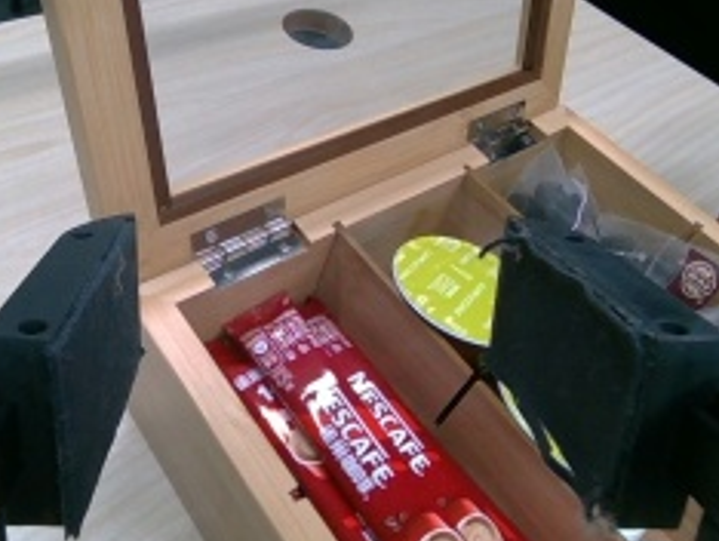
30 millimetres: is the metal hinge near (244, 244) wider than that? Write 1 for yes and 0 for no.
0
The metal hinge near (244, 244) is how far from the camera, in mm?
228 millimetres.
